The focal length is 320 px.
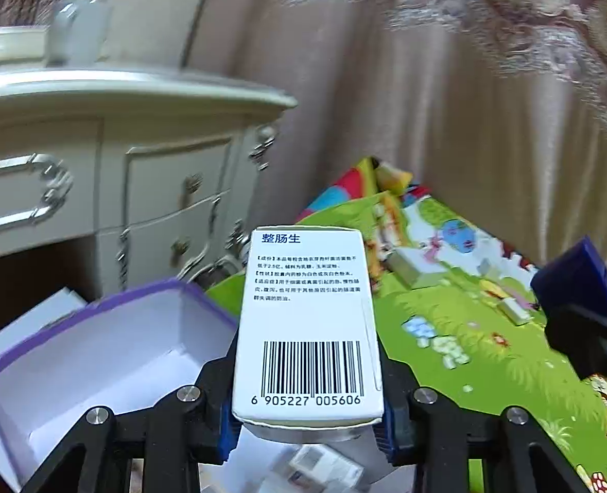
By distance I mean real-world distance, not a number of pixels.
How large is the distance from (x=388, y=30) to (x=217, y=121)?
1.426 ft

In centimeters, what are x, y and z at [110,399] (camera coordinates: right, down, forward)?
(-21.2, 16.7, 27.1)

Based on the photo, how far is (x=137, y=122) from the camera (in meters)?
0.315

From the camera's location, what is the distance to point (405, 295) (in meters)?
0.447

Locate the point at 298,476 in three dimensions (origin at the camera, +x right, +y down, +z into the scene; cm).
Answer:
(-0.5, 21.9, 24.4)

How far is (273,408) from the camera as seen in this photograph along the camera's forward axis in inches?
2.94

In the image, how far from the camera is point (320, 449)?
0.269m

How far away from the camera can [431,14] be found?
1.749ft

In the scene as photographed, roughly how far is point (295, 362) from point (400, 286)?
0.413m

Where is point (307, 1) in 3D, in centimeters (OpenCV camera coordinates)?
(0.8, -55.9, 56.6)

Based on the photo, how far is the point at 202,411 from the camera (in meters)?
0.074

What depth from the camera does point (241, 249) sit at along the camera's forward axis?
2.201 feet

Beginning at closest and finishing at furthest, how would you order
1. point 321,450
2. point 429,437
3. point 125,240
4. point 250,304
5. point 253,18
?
point 429,437 < point 250,304 < point 321,450 < point 125,240 < point 253,18

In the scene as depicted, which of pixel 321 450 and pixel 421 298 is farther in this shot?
pixel 421 298

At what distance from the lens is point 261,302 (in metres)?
0.096

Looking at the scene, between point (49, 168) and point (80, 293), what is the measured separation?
9.28 inches

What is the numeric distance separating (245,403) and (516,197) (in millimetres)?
769

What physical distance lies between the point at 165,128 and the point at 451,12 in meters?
0.695

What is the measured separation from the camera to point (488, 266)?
63.8cm

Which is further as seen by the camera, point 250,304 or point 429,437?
point 250,304

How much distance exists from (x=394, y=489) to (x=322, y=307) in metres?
0.244

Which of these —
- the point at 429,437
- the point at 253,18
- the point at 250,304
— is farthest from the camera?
the point at 253,18

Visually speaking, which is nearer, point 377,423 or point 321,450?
point 377,423
